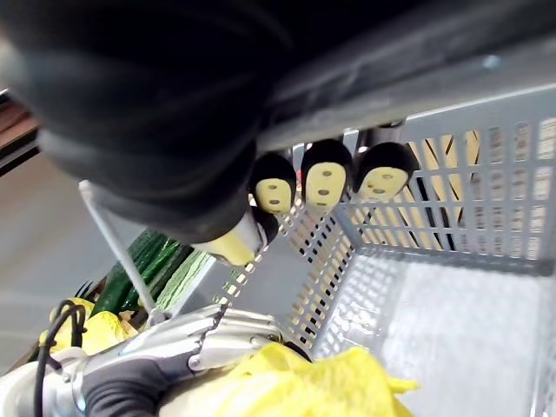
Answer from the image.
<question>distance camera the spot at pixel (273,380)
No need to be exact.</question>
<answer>0.12 metres</answer>
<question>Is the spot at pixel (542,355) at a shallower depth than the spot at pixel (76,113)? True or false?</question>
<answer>false</answer>
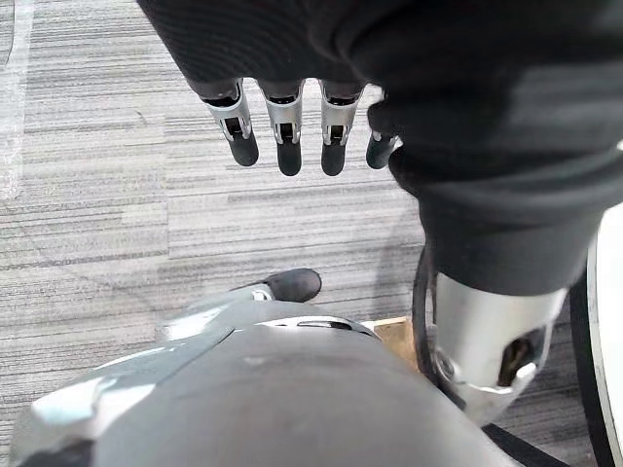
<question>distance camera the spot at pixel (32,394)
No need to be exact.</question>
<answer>0.52 metres</answer>
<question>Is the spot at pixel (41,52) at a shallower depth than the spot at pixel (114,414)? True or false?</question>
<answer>false</answer>
